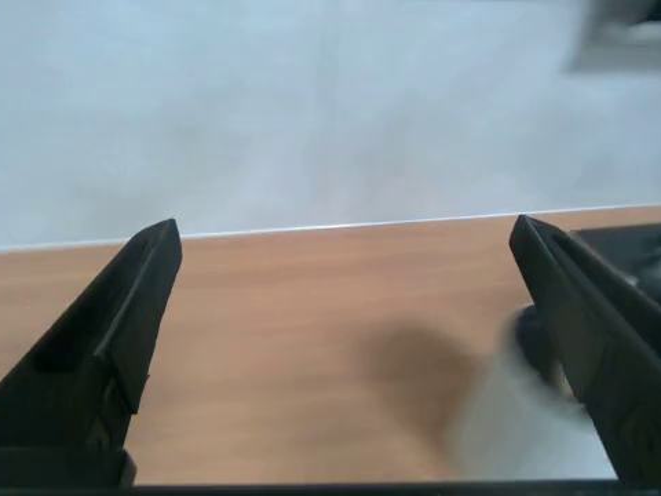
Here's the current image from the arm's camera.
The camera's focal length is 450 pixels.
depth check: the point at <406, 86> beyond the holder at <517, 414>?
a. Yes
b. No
a
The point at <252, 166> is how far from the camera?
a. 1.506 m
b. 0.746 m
b
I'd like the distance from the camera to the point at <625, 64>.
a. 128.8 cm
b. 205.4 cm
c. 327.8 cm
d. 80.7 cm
d
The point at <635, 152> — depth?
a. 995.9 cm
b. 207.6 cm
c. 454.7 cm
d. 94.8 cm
d
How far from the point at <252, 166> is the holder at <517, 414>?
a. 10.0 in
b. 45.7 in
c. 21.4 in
c
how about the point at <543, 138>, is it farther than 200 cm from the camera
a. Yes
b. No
b
